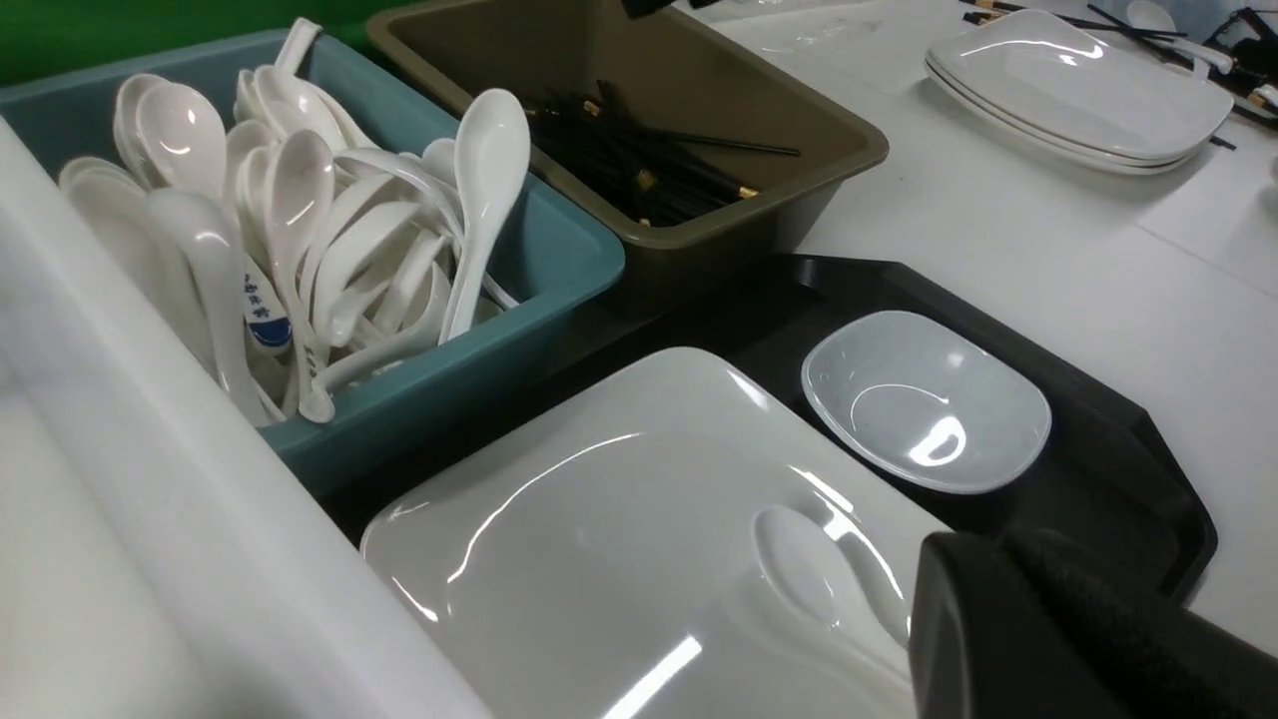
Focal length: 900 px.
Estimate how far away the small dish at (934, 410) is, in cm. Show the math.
True size ≈ 12.8 cm
Edges: (823, 341), (1025, 468)
Size in the image = √((1025 − 823)² + (468 − 341)²) = 239 px
Depth = focal length × true size / size in the image = 900 × 12.8 / 239 = 48.2 cm
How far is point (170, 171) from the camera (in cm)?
44.7
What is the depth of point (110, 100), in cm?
50.9
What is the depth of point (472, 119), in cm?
47.6
